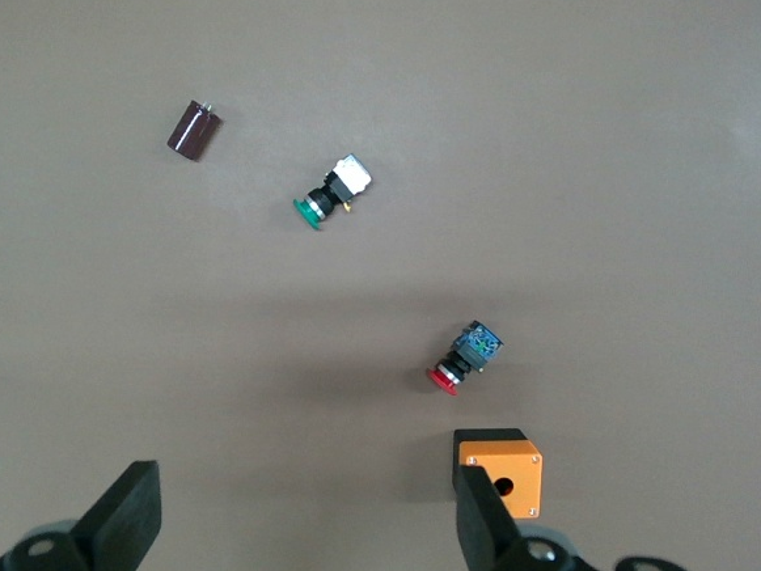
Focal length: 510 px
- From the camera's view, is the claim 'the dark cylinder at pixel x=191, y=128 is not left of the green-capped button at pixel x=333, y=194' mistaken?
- Yes
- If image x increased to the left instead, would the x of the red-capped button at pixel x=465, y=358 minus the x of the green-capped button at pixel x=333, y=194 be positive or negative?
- Negative
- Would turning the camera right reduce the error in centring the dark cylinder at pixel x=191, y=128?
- No
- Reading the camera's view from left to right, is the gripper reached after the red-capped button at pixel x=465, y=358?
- No
